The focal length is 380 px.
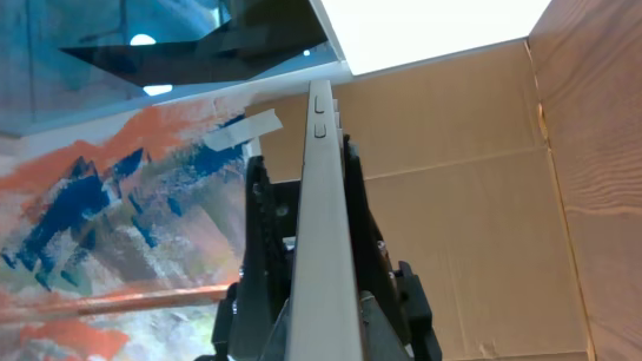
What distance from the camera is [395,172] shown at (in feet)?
2.618

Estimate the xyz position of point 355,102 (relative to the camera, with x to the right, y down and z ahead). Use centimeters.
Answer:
(7.4, -16.9, 83.2)

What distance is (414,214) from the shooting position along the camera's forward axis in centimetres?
78.3

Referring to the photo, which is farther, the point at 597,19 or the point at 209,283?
the point at 209,283

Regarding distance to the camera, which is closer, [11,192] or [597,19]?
[597,19]

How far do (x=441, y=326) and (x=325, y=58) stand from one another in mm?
607

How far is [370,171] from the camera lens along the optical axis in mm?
810

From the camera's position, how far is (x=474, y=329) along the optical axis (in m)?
0.742

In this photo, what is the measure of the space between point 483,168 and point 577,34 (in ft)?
0.911

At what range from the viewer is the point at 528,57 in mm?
750

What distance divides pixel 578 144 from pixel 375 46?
0.385 metres

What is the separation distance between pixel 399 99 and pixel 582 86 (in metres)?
0.330

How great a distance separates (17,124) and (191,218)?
0.573 meters

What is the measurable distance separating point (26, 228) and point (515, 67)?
1236 mm

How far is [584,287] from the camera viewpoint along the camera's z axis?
0.667 metres

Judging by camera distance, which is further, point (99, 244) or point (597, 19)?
point (99, 244)

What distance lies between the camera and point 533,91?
744 millimetres

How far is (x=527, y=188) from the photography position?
734 millimetres

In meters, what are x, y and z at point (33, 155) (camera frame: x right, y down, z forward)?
(-0.771, -0.068, 1.011)

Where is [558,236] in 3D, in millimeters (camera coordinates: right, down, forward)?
(445, 105, 712)

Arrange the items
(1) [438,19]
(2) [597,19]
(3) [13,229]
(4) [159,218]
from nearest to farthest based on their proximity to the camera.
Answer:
(2) [597,19] → (1) [438,19] → (4) [159,218] → (3) [13,229]

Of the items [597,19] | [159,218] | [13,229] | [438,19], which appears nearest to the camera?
[597,19]

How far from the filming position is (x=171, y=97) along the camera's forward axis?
930mm
